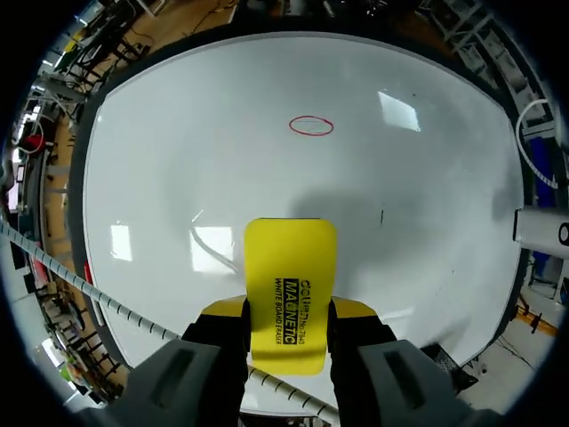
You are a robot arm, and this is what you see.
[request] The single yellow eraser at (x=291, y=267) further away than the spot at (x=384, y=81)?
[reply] No.
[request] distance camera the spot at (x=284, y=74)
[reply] I'd estimate 15.8 centimeters.
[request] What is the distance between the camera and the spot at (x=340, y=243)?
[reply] I'd estimate 16.6 centimeters.
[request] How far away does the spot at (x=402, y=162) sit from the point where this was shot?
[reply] Roughly 15.9 centimeters.
